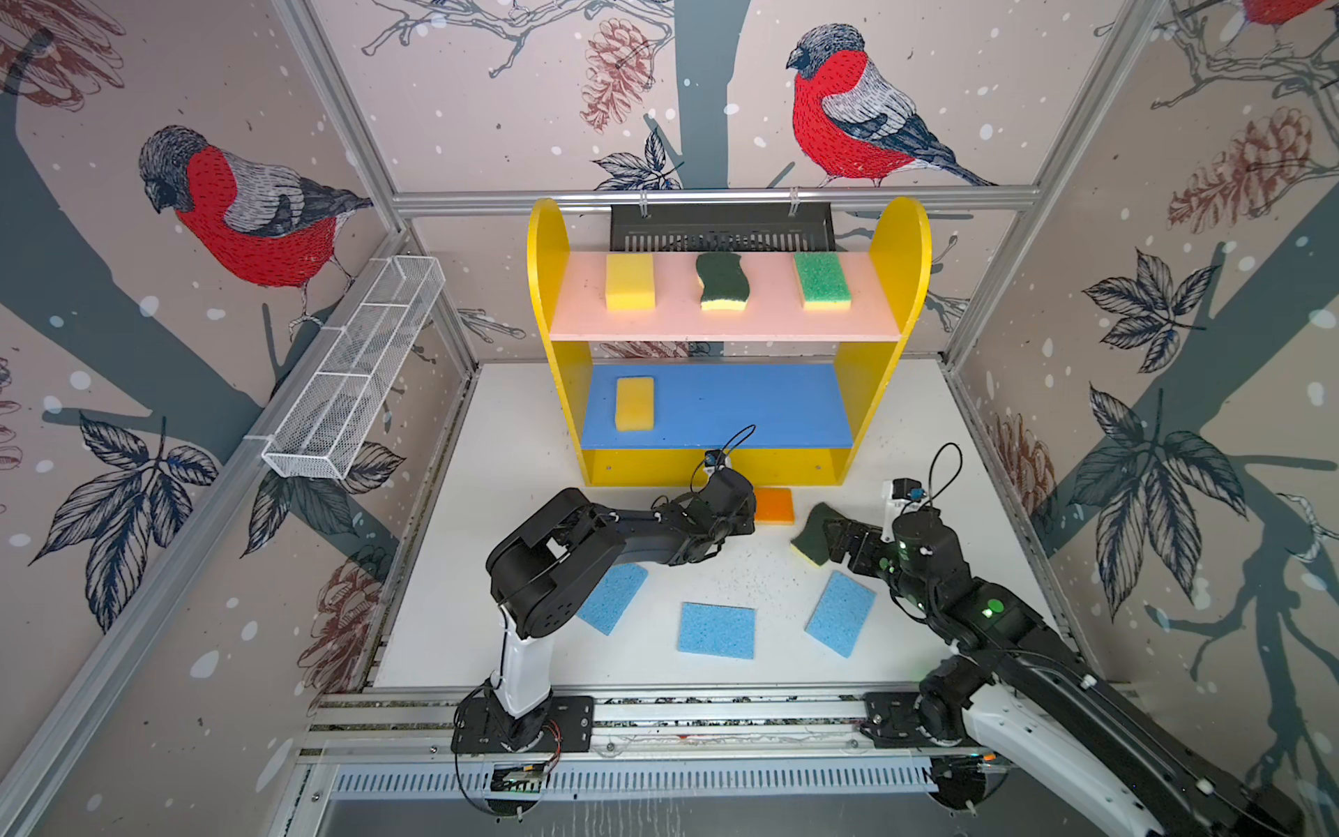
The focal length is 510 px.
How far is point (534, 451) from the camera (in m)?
1.074
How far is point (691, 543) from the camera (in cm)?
68.6
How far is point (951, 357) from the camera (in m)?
1.246
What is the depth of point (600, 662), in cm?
82.3
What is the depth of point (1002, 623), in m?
0.543
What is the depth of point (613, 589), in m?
0.866
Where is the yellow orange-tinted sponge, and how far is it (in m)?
(634, 395), 0.946 m
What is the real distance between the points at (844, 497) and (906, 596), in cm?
36.2
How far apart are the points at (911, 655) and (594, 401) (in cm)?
69.4
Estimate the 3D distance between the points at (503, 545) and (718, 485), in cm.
32.4
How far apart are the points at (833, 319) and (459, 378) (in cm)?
94.9
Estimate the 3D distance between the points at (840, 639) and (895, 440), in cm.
44.6
